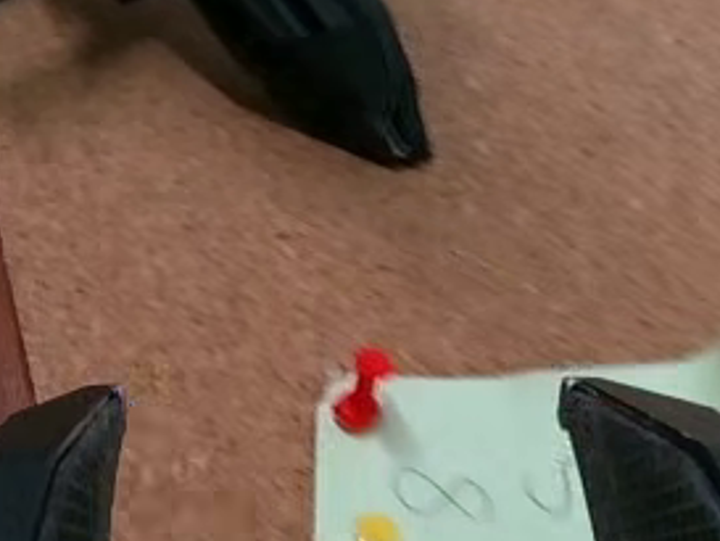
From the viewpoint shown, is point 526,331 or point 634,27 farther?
point 634,27

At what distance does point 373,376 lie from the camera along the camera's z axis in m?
0.169

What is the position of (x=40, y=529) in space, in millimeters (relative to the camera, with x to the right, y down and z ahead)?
(-22, 18, 70)

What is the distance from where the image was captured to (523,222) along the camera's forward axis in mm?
221

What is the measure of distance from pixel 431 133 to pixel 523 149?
21 millimetres

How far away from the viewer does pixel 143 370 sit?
17.8 centimetres

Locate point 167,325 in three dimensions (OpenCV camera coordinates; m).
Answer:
(-0.035, 0.010, 0.187)

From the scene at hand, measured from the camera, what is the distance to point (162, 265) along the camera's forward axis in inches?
7.80

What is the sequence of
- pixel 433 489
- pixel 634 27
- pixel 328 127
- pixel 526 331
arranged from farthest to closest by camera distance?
pixel 634 27 > pixel 328 127 > pixel 526 331 > pixel 433 489

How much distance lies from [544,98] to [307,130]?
60mm

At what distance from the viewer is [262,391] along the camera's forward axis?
178mm

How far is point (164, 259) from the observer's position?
20.0cm

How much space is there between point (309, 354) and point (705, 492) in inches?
4.45

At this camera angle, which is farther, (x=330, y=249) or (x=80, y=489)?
(x=330, y=249)

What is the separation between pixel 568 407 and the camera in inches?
4.52

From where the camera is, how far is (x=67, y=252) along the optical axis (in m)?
0.198

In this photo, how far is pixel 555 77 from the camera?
26.4 centimetres

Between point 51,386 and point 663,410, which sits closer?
point 663,410

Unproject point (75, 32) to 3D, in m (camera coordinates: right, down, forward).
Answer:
(-0.072, -0.060, 0.256)

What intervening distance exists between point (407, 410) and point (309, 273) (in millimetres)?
38

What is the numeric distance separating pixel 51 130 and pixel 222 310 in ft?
0.220

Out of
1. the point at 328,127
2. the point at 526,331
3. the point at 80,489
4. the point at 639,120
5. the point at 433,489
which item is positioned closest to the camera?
the point at 80,489

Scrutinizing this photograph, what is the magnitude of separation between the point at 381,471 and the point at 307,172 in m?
0.079
